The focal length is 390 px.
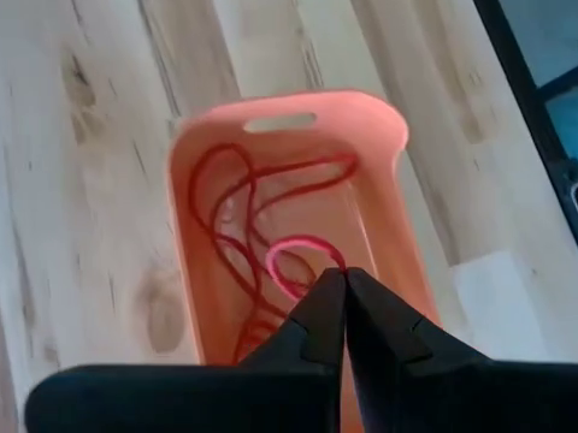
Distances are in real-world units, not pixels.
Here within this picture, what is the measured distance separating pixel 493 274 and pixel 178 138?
0.619 feet

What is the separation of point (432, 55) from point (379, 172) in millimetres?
115

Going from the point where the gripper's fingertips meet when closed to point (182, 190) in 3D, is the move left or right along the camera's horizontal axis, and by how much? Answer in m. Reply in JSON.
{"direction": "left", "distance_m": 0.059}

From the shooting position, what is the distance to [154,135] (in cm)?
20.8

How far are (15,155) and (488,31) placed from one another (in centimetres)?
29.9

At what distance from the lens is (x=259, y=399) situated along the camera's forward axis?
3.5cm

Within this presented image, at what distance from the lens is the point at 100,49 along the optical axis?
214mm

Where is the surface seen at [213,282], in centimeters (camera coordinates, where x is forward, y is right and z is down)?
(19.1, -3.6, 3.2)

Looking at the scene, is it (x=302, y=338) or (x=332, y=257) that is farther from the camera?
(x=332, y=257)

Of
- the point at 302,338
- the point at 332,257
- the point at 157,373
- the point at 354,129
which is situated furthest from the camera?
the point at 332,257

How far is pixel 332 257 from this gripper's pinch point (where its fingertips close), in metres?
0.096

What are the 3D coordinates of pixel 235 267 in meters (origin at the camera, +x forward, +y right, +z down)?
(0.195, -0.026, 0.025)

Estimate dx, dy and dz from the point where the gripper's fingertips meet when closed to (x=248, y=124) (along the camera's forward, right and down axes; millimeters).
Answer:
(60, -33, -59)

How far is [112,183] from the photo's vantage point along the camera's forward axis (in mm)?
199

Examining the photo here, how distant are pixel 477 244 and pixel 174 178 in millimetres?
176

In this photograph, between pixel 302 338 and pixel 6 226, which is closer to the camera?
pixel 302 338

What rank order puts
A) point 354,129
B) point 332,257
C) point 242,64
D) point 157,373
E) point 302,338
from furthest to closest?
point 242,64, point 332,257, point 354,129, point 302,338, point 157,373

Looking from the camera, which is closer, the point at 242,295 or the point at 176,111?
the point at 242,295

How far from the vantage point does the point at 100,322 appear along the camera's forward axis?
7.20 inches

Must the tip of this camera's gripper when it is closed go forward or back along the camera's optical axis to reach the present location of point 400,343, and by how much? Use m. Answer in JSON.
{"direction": "back", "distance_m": 0.045}

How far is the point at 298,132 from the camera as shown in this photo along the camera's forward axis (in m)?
0.183

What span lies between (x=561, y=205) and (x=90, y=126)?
28.3 cm

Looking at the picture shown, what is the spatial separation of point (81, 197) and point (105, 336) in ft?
0.221

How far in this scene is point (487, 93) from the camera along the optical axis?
253 mm

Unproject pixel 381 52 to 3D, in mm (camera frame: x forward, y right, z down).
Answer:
(246, 59, -105)

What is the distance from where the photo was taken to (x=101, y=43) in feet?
0.706

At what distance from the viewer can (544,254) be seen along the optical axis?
23.2 centimetres
